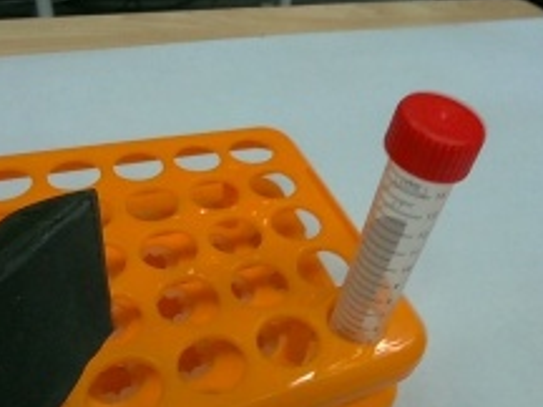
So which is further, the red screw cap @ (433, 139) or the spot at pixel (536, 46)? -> The spot at pixel (536, 46)
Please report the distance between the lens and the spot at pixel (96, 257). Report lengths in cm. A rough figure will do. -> 9 centimeters
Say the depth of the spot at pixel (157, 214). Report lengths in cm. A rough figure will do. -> 20 centimeters
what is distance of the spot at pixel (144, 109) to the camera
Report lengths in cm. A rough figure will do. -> 32 centimeters
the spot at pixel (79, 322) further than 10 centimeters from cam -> No
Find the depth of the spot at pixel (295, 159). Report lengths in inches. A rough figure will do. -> 9 inches
